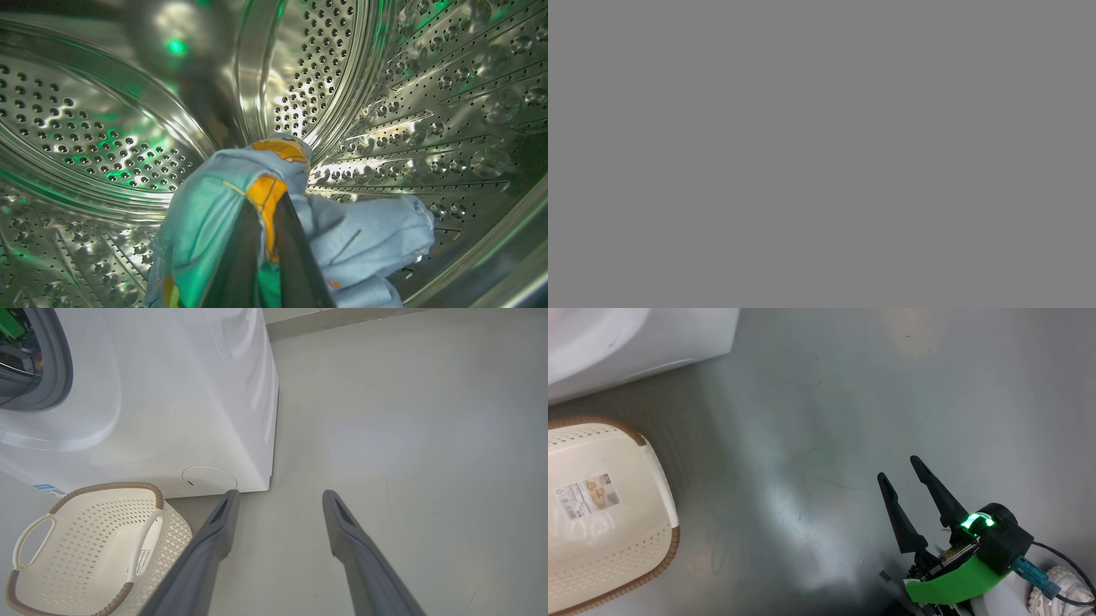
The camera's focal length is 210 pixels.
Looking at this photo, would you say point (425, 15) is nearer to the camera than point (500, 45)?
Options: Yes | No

No

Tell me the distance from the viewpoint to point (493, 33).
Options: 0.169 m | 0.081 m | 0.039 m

0.169 m

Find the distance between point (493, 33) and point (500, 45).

0.012 m

